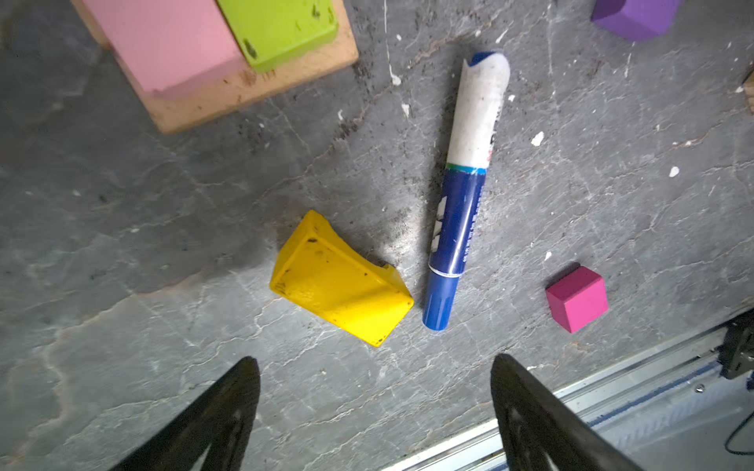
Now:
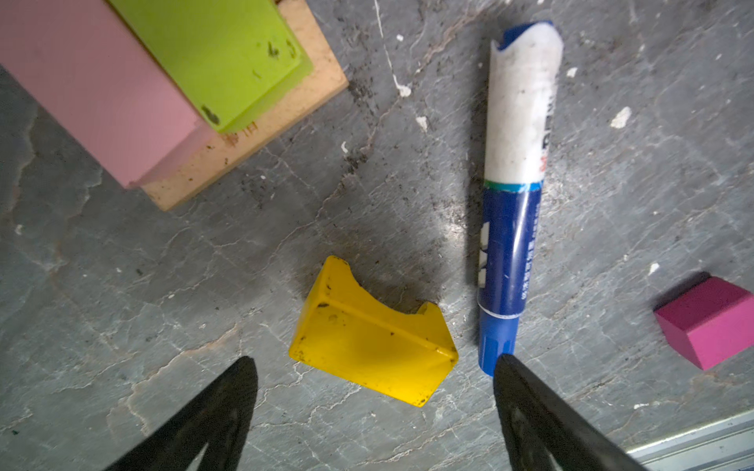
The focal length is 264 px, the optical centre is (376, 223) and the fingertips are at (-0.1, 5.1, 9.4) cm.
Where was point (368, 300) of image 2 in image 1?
[346, 247]
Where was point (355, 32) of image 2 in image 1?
[366, 22]
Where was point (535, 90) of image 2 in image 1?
[490, 99]
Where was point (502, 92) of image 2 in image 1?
[468, 96]
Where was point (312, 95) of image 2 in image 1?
[328, 61]
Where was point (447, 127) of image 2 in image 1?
[423, 117]
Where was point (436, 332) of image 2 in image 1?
[398, 283]
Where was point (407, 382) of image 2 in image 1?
[369, 324]
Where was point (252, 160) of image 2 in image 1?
[255, 108]
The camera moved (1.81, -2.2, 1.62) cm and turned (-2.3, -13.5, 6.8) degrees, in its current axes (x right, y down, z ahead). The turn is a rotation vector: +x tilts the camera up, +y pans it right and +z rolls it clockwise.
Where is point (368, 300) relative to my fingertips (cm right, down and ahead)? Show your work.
Same point in image 1: (346, 247)
Lens distortion: small
Corrected for the turn = (346, 247) rotated by (2.3, 13.5, -6.8) degrees = (411, 236)
Shift in y = 236 − 300 = -64 px
Pixels from centre = 236 − 223 = 13 px
Depth = (focal length × move down − pixels from centre × move ahead) / shift = (264 × (-2.2) − 13 × 1.62) / (-64) = (-580.8 − 21.06) / (-64) = -601.86 / (-64) = 9.4 cm
Right of the camera = (x − centre x) × depth / focal length = (368 − 376) × 9.4 / 264 = -0.3 cm
Down from the camera = (y − centre y) × depth / focal length = (300 − 223) × 9.4 / 264 = 2.7 cm
From the fingertips = (right, down, depth) − fingertips = (-0.3, 2.7, 9.4) − (-0.1, 5.1, 9.4) = (-0.2, -2.4, 0.0) cm
Would the fingertips close on that exact spot? no
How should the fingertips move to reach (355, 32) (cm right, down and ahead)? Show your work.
Same point in image 1: (366, 22)
Lens distortion: small
Corrected for the turn = (366, 22) rotated by (2.3, 13.5, -6.8) degrees = (404, 2)
Shift in x = 404 − 355 = 49 px
Pixels from centre = 404 − 376 = 28 px
Depth = (focal length × move right − pixels from centre × move ahead) / shift = (264 × 1.81 − 28 × 1.62) / 49 = (477.84 − 45.36) / 49 = 432.48 / 49 = 8.8 cm
Right of the camera ≈ -0.7 cm
Down from the camera ≈ -6.0 cm
From the fingertips = (right, down, depth) − fingertips = (-0.7, -6.0, 8.8) − (-0.1, 5.1, 9.4) = (-0.6, -11.1, -0.6) cm
Would the fingertips close on that exact spot? no
